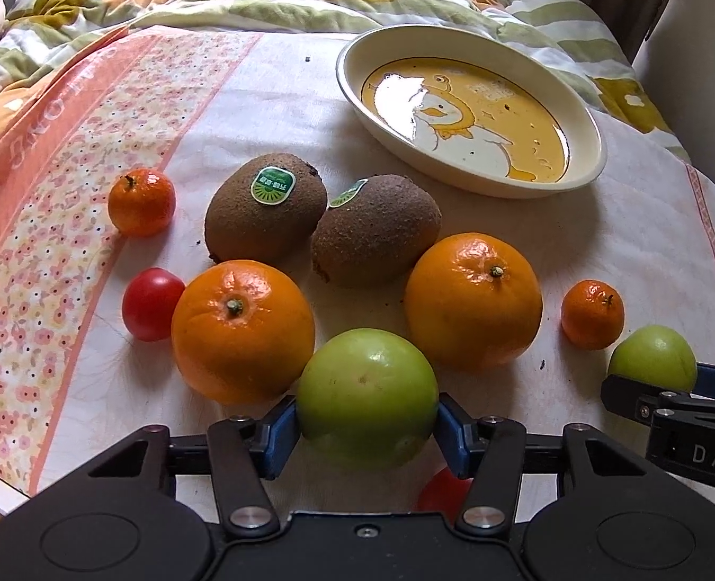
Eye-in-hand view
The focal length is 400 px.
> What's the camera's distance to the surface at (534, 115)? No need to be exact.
Roughly 0.28 m
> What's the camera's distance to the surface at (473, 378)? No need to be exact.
Roughly 0.18 m
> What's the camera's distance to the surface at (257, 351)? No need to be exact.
Roughly 0.13 m
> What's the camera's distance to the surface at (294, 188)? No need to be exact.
Roughly 0.18 m
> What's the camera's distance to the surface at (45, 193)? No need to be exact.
Roughly 0.21 m
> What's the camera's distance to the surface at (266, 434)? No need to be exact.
Roughly 0.11 m
